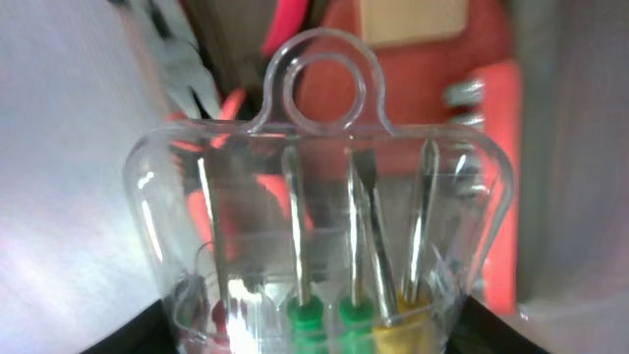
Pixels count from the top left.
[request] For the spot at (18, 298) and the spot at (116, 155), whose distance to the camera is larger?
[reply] The spot at (18, 298) is farther.
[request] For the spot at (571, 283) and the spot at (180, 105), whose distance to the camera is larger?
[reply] The spot at (571, 283) is farther.
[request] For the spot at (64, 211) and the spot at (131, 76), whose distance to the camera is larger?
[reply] The spot at (64, 211) is farther.
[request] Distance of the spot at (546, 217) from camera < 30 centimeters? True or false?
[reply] True.
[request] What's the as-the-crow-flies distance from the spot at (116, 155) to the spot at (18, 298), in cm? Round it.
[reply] Looks like 12 centimeters.
